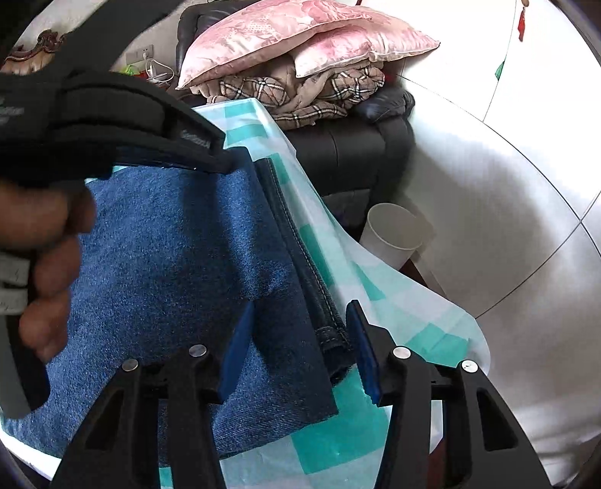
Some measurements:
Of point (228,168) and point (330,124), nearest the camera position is point (228,168).
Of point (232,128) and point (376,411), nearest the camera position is point (376,411).
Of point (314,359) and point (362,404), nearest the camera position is point (314,359).
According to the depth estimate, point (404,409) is 4.8cm from the camera.
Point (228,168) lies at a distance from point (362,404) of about 18.6cm.
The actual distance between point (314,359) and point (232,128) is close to 34.3cm.
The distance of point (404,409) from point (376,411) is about 8.5cm.
